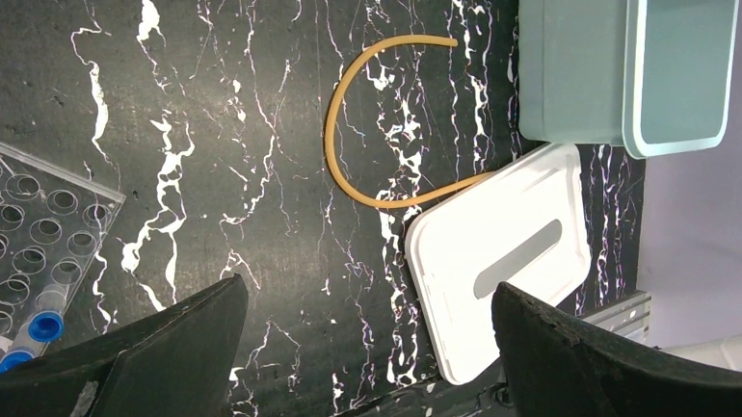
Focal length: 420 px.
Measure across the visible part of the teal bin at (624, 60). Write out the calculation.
Real span ≈ 23.5 cm
Opposite edges: (519, 79), (729, 79)
Span in pixels = 729 − 519 = 210 px
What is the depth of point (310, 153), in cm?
35.5
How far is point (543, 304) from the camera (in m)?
0.110
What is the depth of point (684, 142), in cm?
42.2
